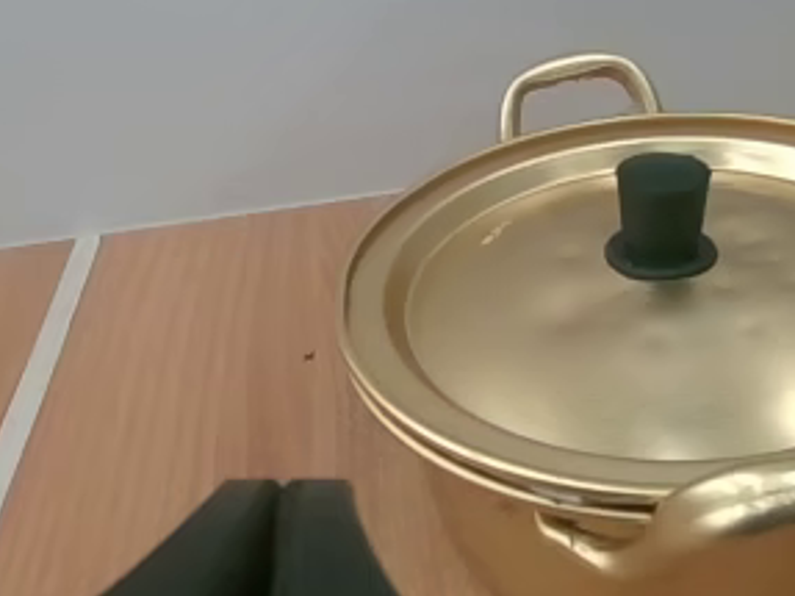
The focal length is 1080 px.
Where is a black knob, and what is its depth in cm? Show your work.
Location: (660, 245)
Edges: (660, 153), (660, 278)
Span in pixels = 278 - 153 = 125 px
True span ≈ 3.1 cm
Depth = focal length * true span / span in pixels = 1080 * 3.1 / 125 = 26.8 cm
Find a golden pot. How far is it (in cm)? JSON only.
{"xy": [691, 353], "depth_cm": 24.3}
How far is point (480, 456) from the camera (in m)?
0.226
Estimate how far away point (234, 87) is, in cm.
45.9
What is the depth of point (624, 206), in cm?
26.7
